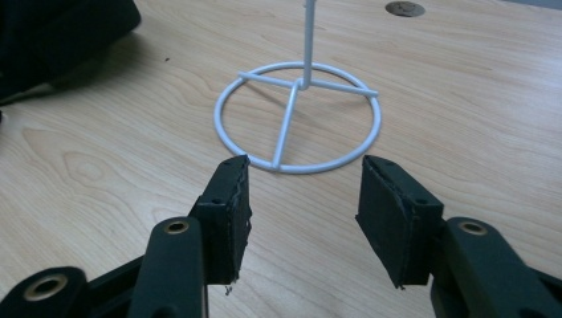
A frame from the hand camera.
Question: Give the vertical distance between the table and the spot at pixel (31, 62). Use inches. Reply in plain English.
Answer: Its height is 1.2 inches.

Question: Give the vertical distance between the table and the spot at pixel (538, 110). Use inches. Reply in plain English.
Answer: Its height is 0.0 inches.

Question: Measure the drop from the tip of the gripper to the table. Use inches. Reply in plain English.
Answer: The tips are 2.5 inches up.

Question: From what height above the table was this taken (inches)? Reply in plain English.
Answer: The camera is at 6.1 inches.

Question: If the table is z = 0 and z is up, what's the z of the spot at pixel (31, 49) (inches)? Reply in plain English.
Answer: It's 1.6 inches up.

